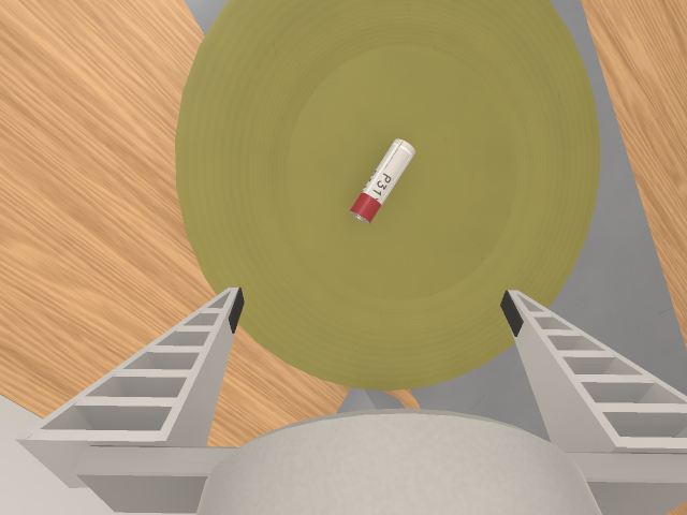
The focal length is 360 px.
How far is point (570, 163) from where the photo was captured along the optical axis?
24.3 centimetres

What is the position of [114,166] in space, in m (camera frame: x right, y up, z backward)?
(-0.119, 0.047, -0.187)

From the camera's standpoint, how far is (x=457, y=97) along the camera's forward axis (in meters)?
0.224

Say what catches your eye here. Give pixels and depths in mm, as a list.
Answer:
- plate [450, 217]: 235 mm
- battery [382, 180]: 206 mm

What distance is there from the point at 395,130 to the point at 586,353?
6.26 inches

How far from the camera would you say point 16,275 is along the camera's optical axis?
0.603 ft

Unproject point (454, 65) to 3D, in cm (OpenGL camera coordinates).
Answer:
(6.8, 11.7, -22.0)

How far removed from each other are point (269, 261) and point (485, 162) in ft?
0.498

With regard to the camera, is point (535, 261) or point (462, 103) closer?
point (462, 103)

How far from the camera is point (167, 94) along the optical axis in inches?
7.42

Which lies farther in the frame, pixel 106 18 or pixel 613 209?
pixel 613 209

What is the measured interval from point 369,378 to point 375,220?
3.88 inches

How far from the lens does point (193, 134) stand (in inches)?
7.13

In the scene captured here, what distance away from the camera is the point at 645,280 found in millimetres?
293

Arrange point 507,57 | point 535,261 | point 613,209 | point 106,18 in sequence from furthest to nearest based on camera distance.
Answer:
point 613,209, point 535,261, point 507,57, point 106,18

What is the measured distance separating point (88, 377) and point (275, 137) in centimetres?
16.7

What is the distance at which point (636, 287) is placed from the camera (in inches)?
11.46

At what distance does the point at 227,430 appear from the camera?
0.224m
